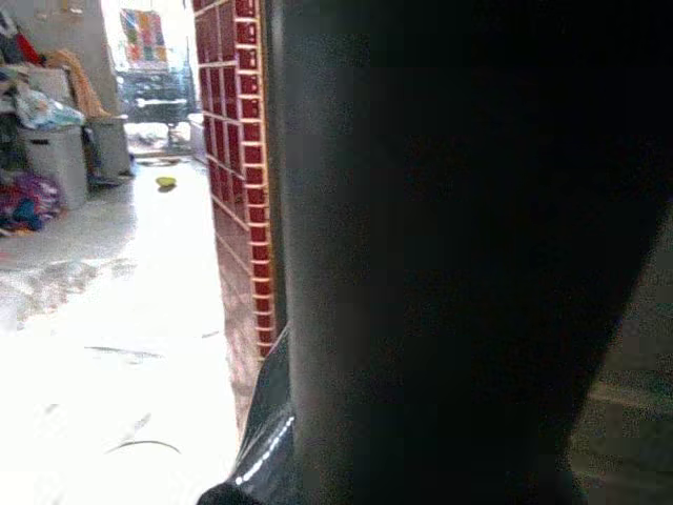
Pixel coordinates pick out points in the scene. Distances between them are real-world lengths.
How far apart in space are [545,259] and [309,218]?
0.125 feet

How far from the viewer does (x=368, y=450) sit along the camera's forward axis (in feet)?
0.259

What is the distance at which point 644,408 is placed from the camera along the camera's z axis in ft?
1.401

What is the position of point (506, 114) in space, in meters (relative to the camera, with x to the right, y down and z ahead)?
(0.026, -0.020, 0.064)

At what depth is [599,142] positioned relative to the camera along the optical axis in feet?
0.211

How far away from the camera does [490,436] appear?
75 mm

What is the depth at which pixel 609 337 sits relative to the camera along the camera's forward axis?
0.073 meters

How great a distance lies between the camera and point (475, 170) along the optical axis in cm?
6.5

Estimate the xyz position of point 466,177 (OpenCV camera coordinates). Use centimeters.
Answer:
(2.0, -1.1, 6.6)

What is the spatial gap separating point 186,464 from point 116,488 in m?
0.152

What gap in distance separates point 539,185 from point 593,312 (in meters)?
0.023

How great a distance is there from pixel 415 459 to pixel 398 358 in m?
0.022

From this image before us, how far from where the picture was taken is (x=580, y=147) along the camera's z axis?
6.4 centimetres

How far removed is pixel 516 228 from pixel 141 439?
1255 mm

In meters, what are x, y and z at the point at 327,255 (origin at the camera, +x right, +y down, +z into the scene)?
(-0.001, 0.001, 0.068)

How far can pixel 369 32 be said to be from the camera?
6.6cm

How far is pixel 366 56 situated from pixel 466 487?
0.261 feet

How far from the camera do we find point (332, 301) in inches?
2.72
